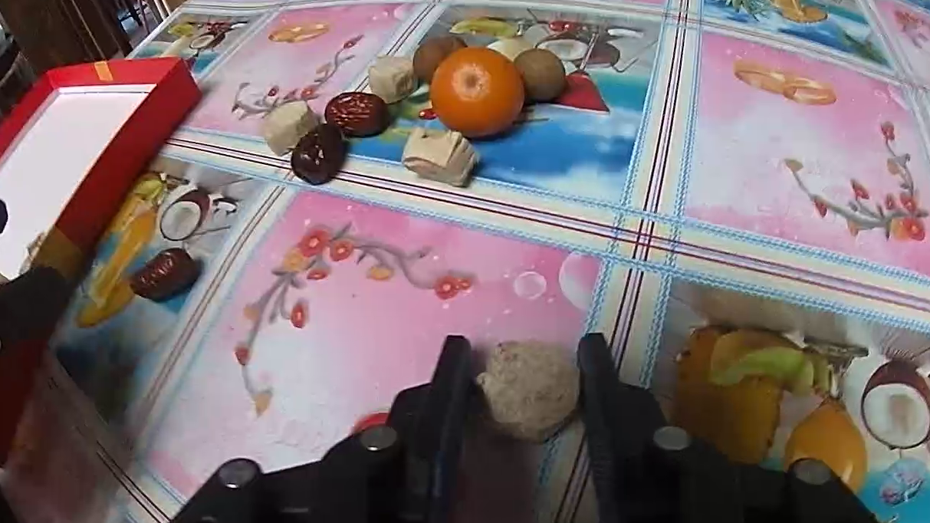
true width of the orange at x=477, y=92	1.3 in.
the orange at x=477, y=92 / the dark brown round fruit at x=540, y=67 distance	1.3 in.
